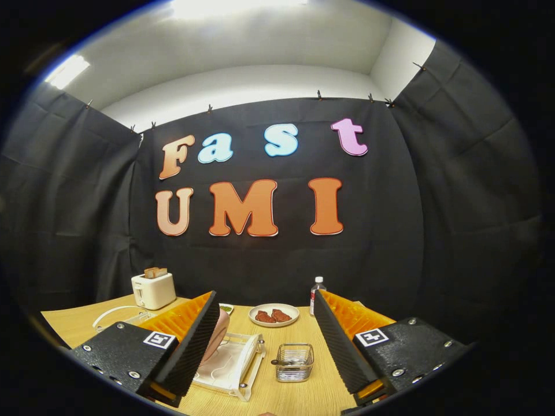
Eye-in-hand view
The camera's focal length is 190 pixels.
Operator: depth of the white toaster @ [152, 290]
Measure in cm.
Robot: 55.8 centimetres
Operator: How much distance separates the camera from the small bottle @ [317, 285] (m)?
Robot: 0.620 metres
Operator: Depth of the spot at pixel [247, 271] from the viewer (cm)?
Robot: 84.1 centimetres
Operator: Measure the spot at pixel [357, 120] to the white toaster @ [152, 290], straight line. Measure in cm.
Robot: 140.1 centimetres
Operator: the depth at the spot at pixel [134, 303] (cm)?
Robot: 57.0 centimetres
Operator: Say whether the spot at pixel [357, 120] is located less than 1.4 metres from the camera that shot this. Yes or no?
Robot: yes
